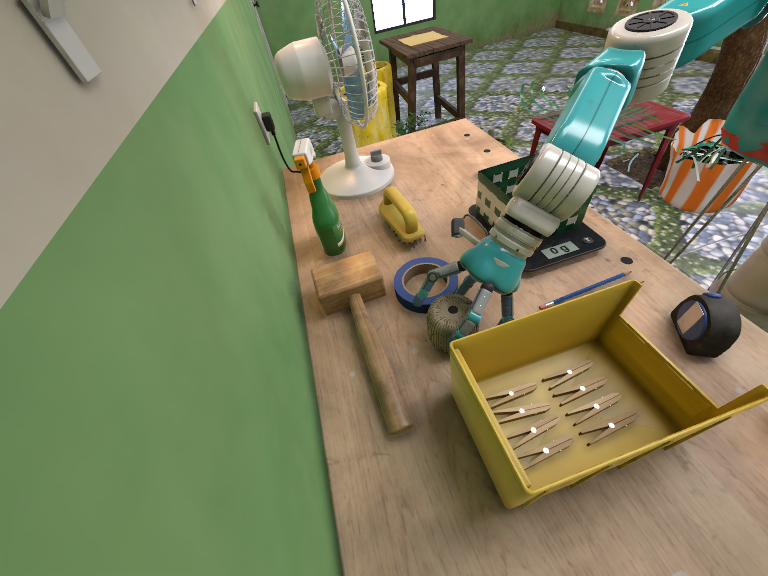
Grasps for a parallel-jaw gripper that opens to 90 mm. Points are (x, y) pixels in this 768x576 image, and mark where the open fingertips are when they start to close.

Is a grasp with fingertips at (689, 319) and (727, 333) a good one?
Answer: No

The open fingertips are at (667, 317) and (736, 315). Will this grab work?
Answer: Yes

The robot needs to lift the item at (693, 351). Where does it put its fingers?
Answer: [[665, 311], [754, 343]]

